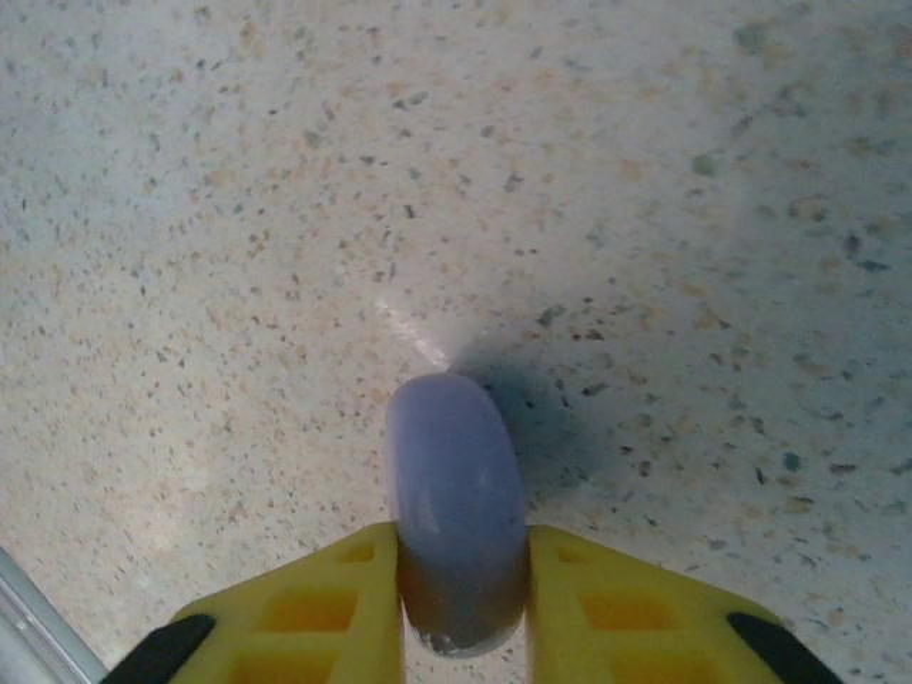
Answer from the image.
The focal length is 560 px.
What's your best estimate of how long the pale lavender disc is?
4.5 centimetres
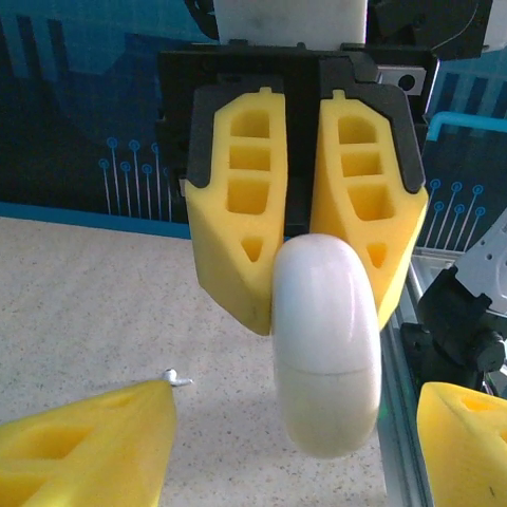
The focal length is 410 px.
What's your best estimate of how long the case is?
4.5 centimetres
